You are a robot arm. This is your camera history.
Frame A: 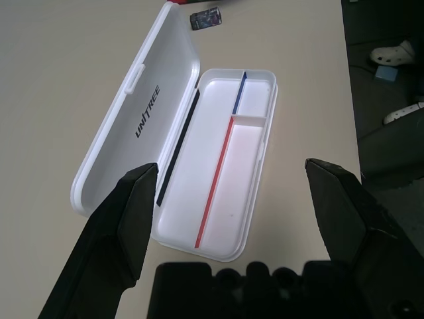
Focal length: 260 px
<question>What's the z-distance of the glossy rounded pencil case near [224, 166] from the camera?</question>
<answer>25.4 cm</answer>
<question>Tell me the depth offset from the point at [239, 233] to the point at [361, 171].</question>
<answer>22.1 cm</answer>
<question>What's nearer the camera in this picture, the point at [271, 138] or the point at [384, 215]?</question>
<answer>The point at [384, 215]</answer>
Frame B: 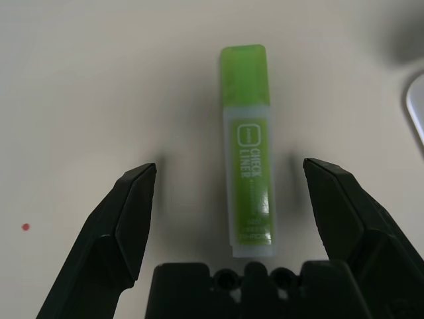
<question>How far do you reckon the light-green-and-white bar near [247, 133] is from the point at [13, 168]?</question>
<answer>14.3 cm</answer>
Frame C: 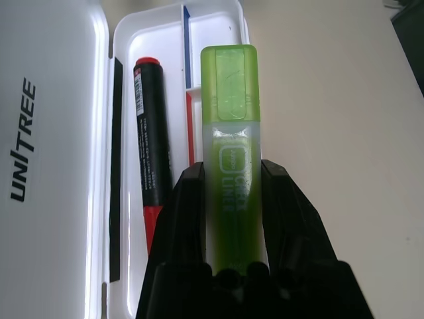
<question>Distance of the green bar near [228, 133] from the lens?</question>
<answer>10.4 cm</answer>
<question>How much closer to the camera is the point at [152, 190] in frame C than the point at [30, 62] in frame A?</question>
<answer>25.9 cm</answer>
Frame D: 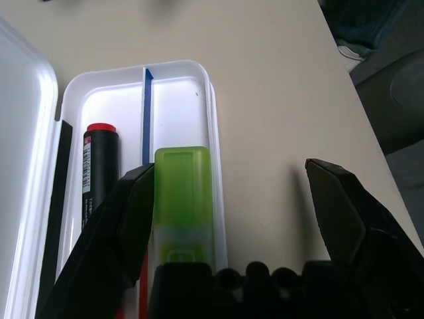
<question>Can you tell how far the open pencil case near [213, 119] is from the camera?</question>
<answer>15.0 cm</answer>
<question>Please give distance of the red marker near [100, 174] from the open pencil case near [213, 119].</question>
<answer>6.8 cm</answer>
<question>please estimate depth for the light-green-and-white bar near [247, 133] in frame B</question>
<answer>13.7 cm</answer>
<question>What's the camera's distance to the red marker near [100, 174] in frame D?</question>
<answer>13.4 cm</answer>
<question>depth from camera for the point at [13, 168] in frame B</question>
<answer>16.0 cm</answer>
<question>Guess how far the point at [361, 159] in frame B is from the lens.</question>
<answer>14.1 cm</answer>
